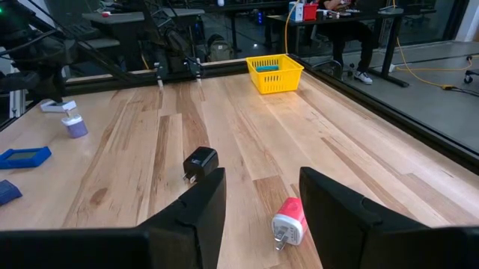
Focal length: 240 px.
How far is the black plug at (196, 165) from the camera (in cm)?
32.6
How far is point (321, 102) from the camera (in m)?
0.535
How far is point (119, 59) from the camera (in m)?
1.143
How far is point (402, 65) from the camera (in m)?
4.014
